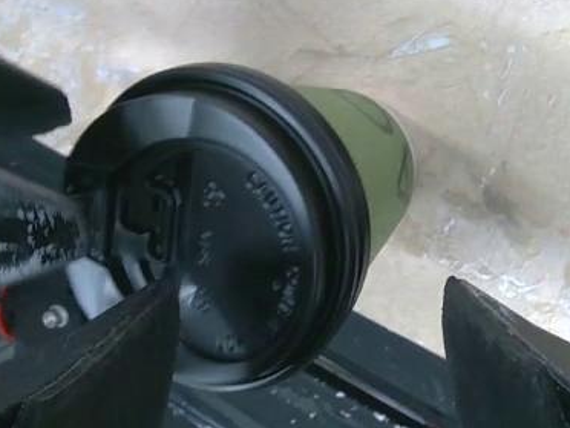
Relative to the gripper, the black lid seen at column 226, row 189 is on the left.
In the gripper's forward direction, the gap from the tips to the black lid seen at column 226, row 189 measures 1.7 centimeters.
